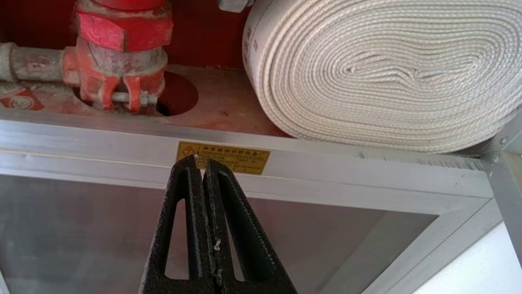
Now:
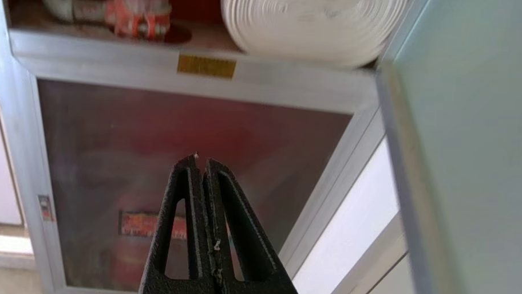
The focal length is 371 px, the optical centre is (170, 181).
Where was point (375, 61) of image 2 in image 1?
[488, 143]
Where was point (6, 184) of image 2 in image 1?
out of view
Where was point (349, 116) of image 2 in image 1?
[431, 218]
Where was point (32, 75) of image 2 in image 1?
out of view
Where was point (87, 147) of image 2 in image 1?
[49, 247]
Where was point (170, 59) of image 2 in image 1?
[165, 149]
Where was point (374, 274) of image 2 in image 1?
out of view
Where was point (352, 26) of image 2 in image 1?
[457, 96]
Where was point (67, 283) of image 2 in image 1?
out of view
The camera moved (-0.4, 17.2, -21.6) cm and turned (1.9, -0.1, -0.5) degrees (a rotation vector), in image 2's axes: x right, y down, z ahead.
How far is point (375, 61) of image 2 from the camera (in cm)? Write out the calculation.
In image 1: (488, 143)
Lens distortion: small
Corrected for the turn = (488, 143) rotated by (-1.9, 0.1, 0.5) degrees = (489, 158)
Shift in x = 489 - 375 = 114 px
Pixels from centre = 489 - 170 = 319 px
Depth = (focal length * move right - pixels from centre * move ahead) / shift = (371 * (-0.4) - 319 * (-21.6)) / 114 = (-148.4 - (-6890.4)) / 114 = 6742 / 114 = 59.1 cm
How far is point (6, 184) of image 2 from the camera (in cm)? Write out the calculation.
In image 1: out of view, so can't triangulate
Depth ≈ 112.9 cm
